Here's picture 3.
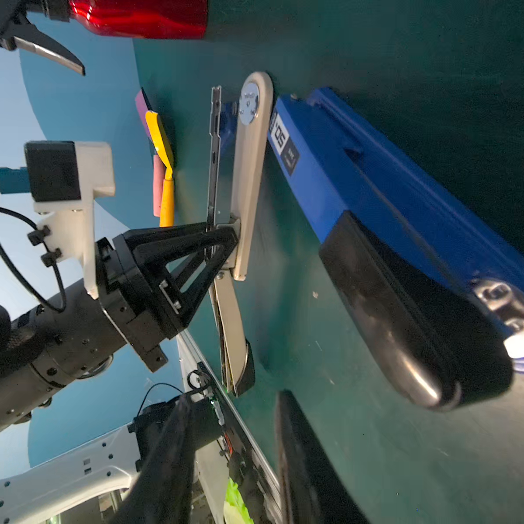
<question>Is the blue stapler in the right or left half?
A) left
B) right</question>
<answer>B)</answer>
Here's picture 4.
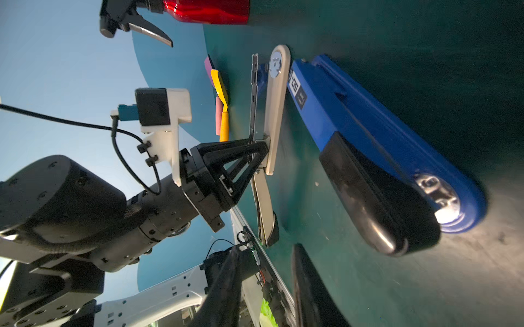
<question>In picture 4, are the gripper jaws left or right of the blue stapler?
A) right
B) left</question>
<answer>B)</answer>
